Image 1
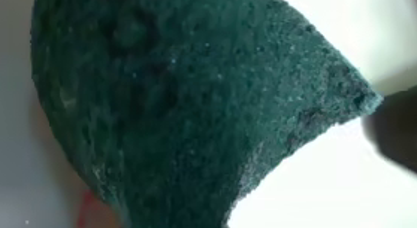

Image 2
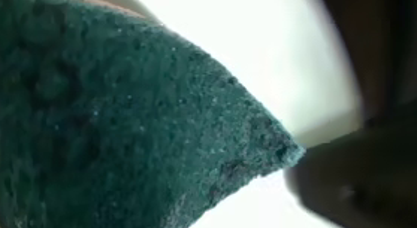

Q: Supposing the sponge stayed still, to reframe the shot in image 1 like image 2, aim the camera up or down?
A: up
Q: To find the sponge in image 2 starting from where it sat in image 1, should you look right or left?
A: left
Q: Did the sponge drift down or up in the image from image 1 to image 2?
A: down
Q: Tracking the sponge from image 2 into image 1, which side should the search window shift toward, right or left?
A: right
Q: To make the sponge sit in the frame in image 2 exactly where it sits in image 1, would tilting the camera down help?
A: yes
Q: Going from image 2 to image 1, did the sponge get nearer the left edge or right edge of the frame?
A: right edge
